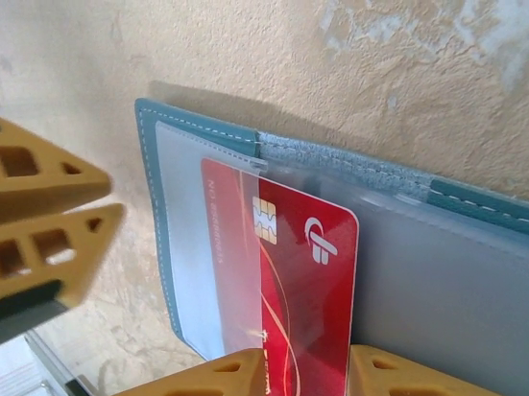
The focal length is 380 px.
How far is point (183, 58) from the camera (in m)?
0.112
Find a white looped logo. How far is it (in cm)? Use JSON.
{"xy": [322, 241], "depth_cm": 8.4}
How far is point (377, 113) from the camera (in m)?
0.077
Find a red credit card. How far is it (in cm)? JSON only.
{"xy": [307, 289], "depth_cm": 9.2}
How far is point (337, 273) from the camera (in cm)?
8.4
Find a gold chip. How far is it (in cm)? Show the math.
Location: (263, 222)
Edges: (264, 200), (264, 239)
Size in pixels = 239 − 200 = 39 px
True size ≈ 1.0 cm
Depth = focal length × true size ÷ size in pixels = 380 × 1.0 ÷ 39 = 9.7 cm
